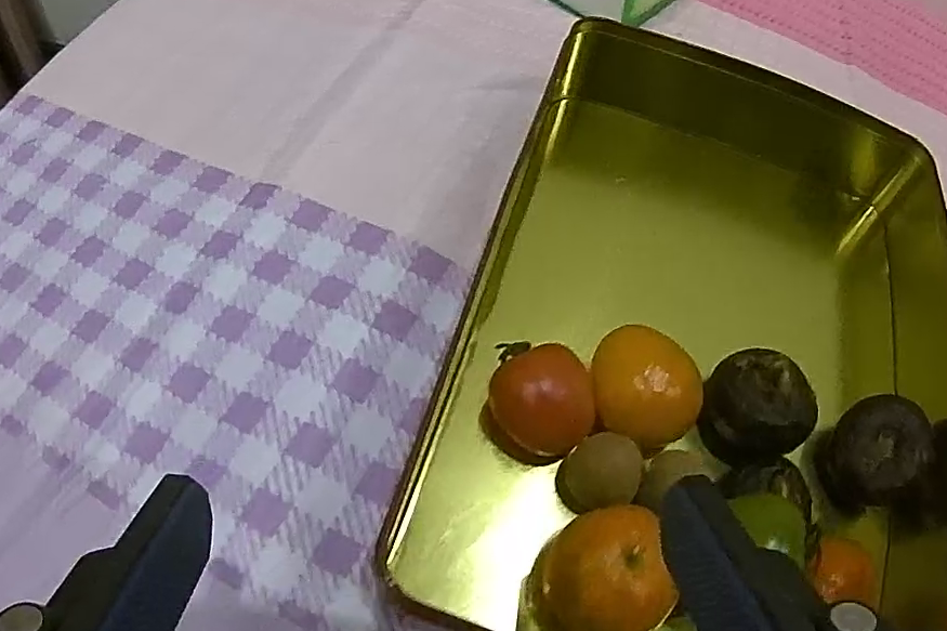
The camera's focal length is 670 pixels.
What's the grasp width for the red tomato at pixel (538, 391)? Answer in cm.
About 3 cm, judging by the image.
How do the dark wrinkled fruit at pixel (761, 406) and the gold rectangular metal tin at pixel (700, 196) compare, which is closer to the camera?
The dark wrinkled fruit is closest.
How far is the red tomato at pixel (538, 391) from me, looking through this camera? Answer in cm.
Estimated at 20 cm.
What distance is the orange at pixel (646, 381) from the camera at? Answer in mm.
About 199 mm.
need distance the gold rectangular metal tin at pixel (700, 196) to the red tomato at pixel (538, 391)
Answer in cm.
Roughly 13 cm in a straight line.
